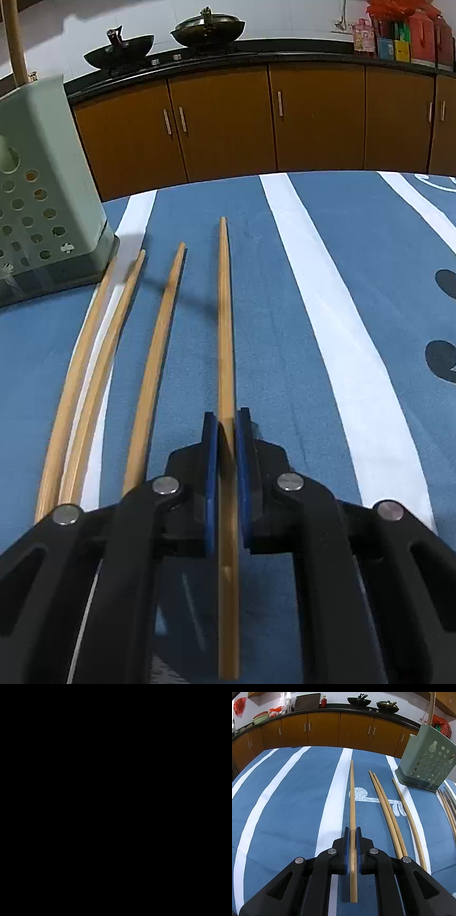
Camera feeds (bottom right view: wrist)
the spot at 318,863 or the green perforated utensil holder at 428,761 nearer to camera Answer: spot at 318,863
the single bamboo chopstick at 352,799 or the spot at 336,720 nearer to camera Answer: single bamboo chopstick at 352,799
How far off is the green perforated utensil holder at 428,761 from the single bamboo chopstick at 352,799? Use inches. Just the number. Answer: 7.0
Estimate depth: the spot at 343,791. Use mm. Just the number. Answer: 178
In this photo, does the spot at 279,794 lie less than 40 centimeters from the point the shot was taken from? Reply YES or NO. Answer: YES
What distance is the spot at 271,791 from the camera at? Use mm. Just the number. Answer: 167
